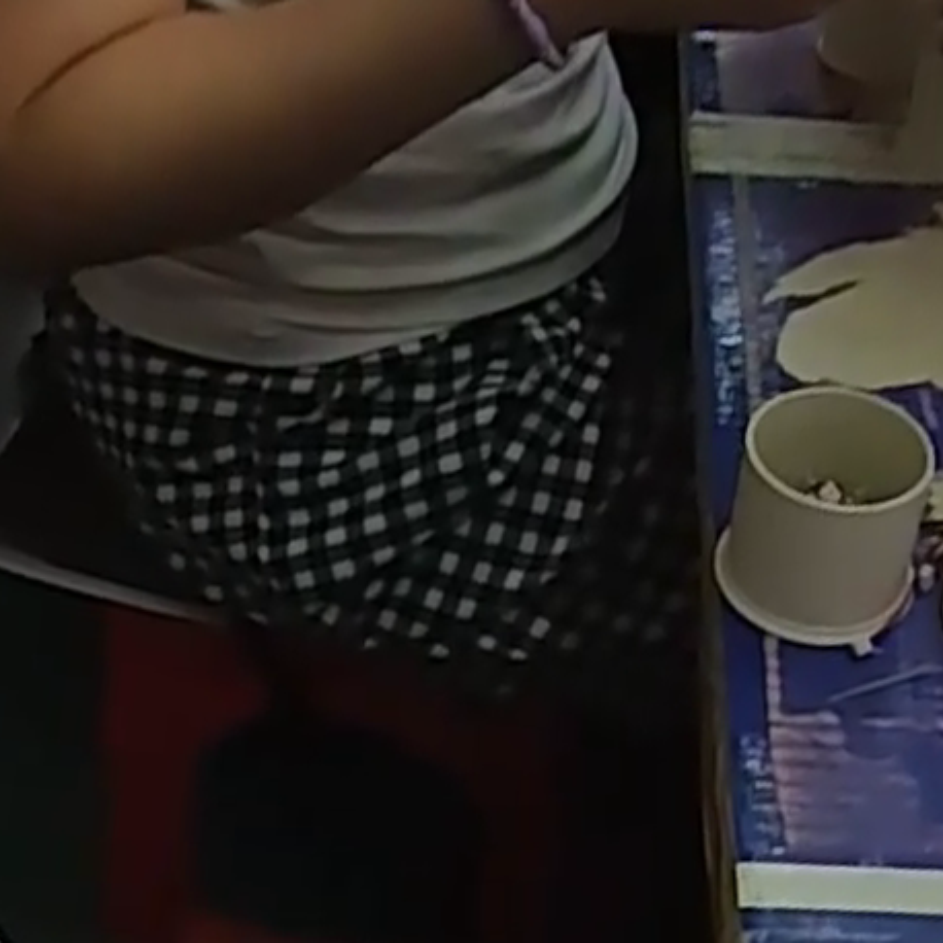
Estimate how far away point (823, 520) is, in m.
0.397
